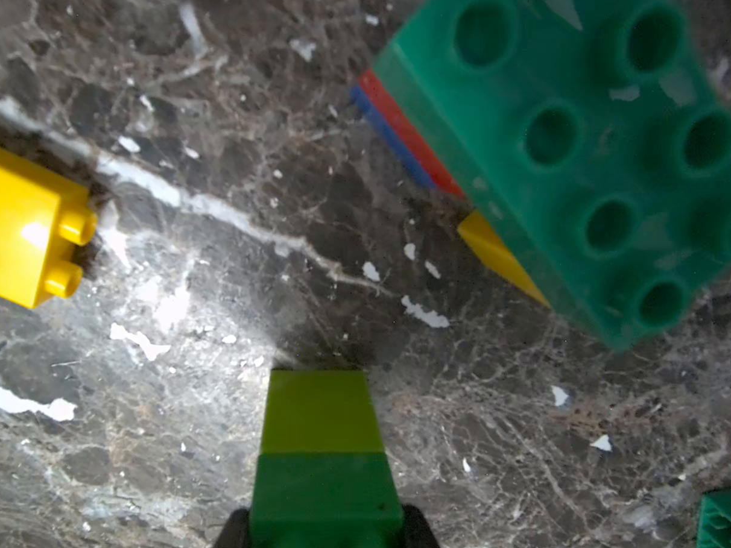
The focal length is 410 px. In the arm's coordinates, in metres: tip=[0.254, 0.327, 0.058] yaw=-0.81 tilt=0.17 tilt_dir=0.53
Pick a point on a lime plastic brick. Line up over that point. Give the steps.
Lime plastic brick: pixel (319, 415)
Where the gripper would land: (320, 526)
Offset right in the picture ≈ 0.000 m
Offset up in the picture ≈ 0.013 m
Picture right, in the arm's axes = (cos(yaw), sin(yaw)) = (cos(-0.81), sin(-0.81)) = (0.689, -0.724)
Picture up, in the arm's axes = (-sin(yaw), cos(yaw)) = (0.724, 0.689)
Move = offset right * picture right + offset up * picture up = 0.000 * (0.689, -0.724) + 0.013 * (0.724, 0.689) = (0.009, 0.009) m
Target = tip + move = (0.254, 0.327) + (0.009, 0.009) = (0.263, 0.336) m
Length of the move = sqrt(0.009^2 + 0.009^2) = 0.013 m
Lined up already (within 0.02 m)? 0.013 < 0.02, so yes
